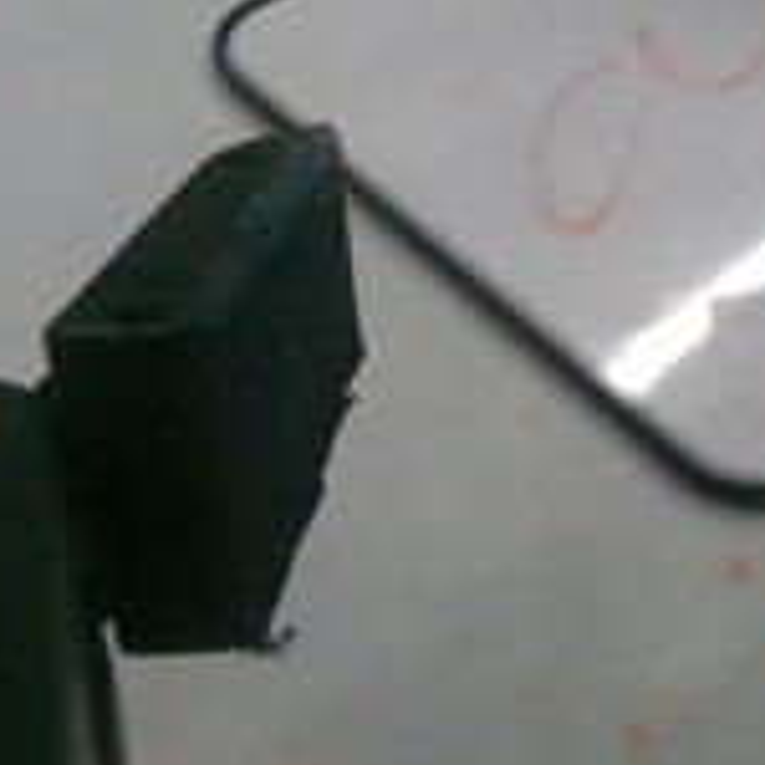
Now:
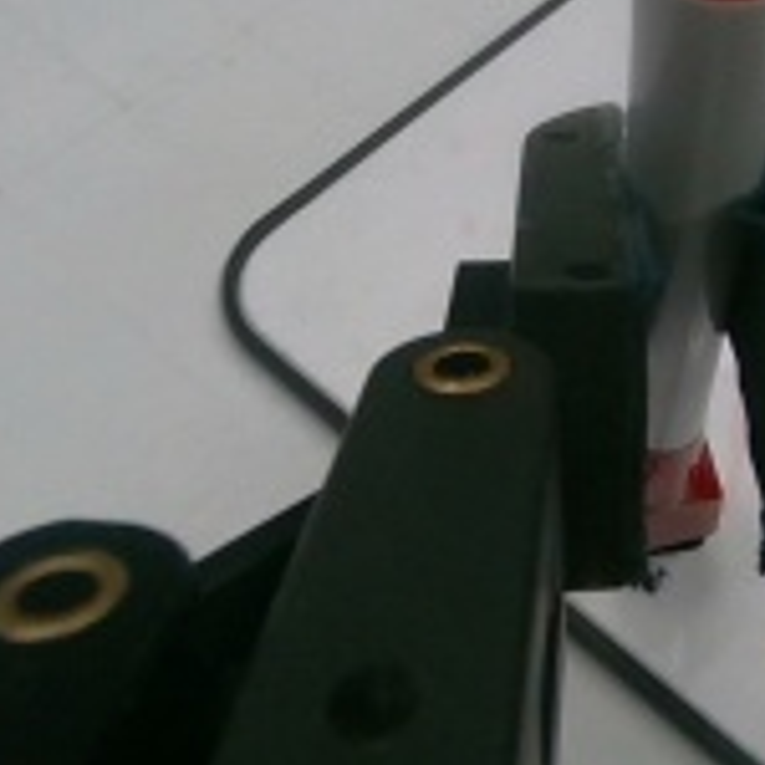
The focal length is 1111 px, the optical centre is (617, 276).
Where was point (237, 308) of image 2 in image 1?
[225, 56]
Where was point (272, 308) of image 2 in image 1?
[257, 56]
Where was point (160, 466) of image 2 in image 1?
[148, 157]
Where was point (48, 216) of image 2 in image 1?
out of view
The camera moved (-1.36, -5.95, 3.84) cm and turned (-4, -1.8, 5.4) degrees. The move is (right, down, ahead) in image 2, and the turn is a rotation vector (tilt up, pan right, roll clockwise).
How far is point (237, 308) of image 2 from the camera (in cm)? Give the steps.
Same point in image 1: (225, 56)
Lens distortion: small
With the camera's turn undone = (225, 56) rotated by (4, 1.8, -5.4) degrees = (236, 14)
Disparity in y = 14 - 308 = -294 px
Pixels from centre = 14 - 276 = -262 px
Depth = (focal length × move down - pixels from centre × move ahead) / disparity = (1111 × (-5.95) - (-262) × 3.84) / (-294) = (-6610.45 - (-1006.08)) / (-294) = -5604.37 / (-294) = 19.1 cm
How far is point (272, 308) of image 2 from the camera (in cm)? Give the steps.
Same point in image 1: (257, 56)
Lens distortion: small
With the camera's turn undone = (257, 56) rotated by (4, 1.8, -5.4) degrees = (267, 11)
Disparity in y = 11 - 308 = -297 px
Pixels from centre = 11 - 276 = -265 px
Depth = (focal length × move down - pixels from centre × move ahead) / disparity = (1111 × (-5.95) - (-265) × 3.84) / (-297) = (-6610.45 - (-1017.6)) / (-297) = -5592.85 / (-297) = 18.8 cm
